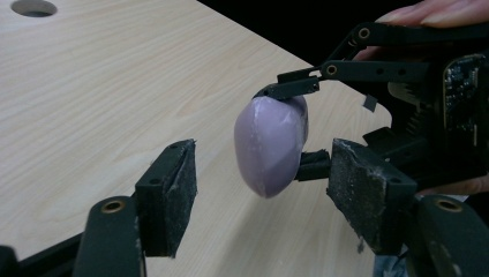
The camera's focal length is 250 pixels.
Operator: narrower than 4in, the purple soap bar?
Robot: Yes.
